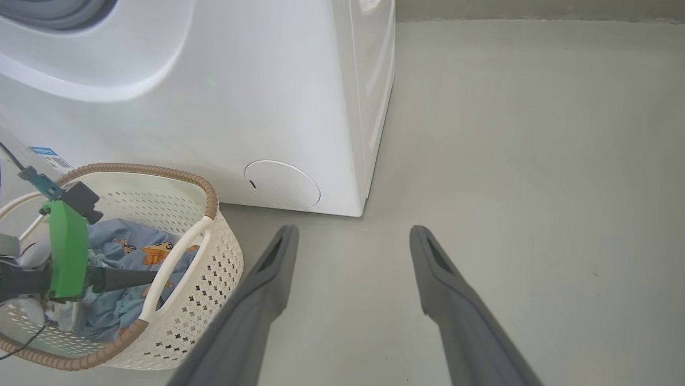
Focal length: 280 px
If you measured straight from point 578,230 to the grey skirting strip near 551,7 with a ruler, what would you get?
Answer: 680 millimetres
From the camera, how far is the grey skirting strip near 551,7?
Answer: 712 millimetres
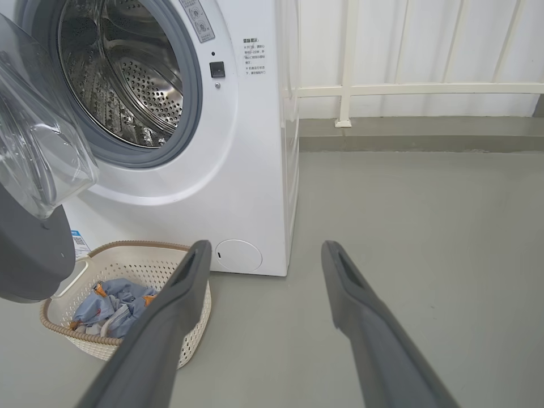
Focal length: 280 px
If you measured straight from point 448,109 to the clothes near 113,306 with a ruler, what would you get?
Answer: 1399 millimetres
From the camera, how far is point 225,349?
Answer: 516 millimetres
